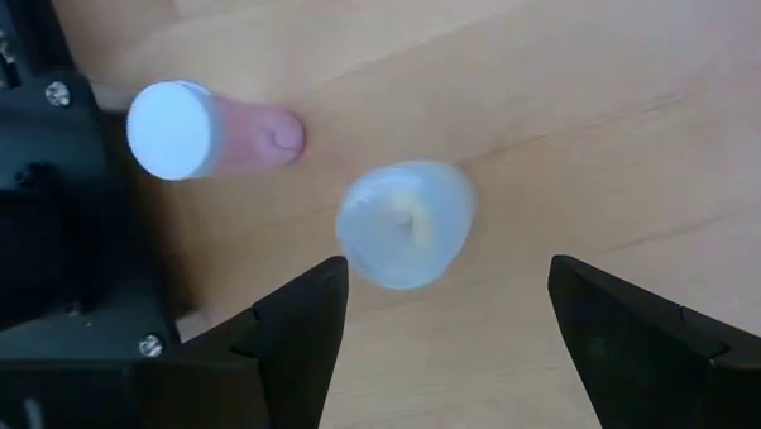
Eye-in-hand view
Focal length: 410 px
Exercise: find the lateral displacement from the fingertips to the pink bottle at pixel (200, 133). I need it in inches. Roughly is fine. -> left by 3
